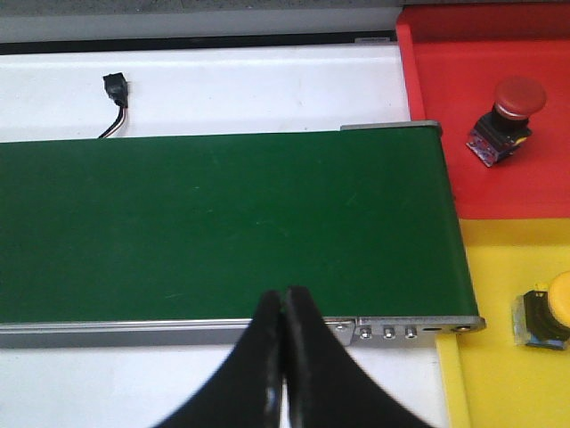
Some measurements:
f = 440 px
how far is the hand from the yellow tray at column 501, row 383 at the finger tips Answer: 0.268 metres
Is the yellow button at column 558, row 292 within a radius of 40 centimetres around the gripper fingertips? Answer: Yes
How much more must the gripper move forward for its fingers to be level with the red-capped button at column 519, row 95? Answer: 0.256 metres
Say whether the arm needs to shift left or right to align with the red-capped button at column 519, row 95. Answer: Right
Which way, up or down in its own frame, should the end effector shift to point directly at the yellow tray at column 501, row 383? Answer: Down
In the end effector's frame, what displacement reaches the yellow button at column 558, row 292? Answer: 0.166 metres to the right; 0.075 metres down; 0.139 metres forward
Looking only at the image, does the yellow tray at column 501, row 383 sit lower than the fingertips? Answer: Yes
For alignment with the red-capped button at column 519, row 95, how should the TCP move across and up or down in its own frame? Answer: 0.180 metres to the right; 0.028 metres up
